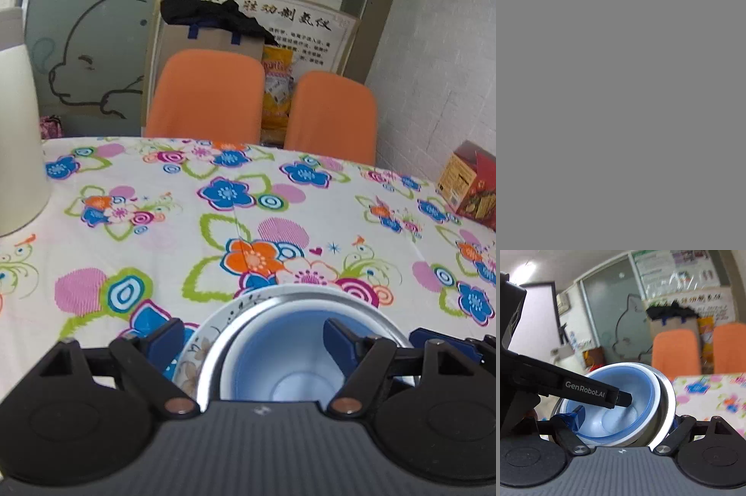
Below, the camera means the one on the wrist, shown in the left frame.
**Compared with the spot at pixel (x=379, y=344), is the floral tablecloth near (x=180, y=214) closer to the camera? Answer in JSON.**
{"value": false}

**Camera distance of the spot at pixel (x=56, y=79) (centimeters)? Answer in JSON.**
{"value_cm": 103.5}

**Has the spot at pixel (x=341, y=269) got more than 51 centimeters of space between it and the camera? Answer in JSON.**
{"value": false}

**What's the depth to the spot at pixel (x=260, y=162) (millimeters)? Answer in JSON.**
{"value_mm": 472}

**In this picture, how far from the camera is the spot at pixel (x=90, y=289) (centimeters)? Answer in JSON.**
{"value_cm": 22.8}

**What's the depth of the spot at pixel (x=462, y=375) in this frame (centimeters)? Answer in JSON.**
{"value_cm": 6.4}

